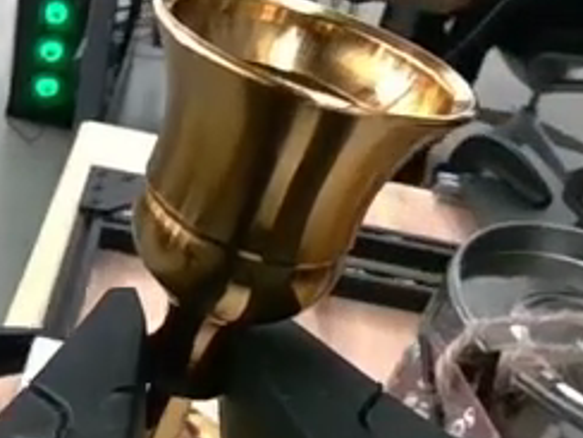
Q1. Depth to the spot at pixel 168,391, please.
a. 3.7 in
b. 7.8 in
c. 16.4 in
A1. a.

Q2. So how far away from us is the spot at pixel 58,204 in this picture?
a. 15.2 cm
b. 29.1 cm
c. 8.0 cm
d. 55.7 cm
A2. d.

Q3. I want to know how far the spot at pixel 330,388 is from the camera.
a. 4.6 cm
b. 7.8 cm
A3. b.

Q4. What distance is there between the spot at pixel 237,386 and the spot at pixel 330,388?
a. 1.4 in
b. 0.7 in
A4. b.

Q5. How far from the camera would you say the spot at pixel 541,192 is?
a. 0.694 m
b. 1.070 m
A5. a.

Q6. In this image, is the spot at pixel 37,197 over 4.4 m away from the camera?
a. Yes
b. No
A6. b.

